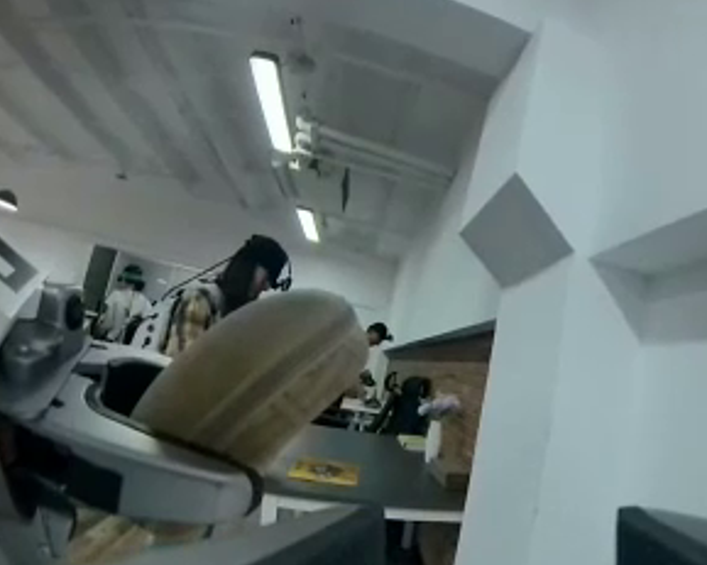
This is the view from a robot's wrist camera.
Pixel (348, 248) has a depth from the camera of 568.8cm.
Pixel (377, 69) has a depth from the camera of 241.3cm.
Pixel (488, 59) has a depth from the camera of 99.8cm.
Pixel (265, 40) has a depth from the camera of 284.4cm.
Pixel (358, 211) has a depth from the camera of 466.4cm.
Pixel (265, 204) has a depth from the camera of 600.8cm.
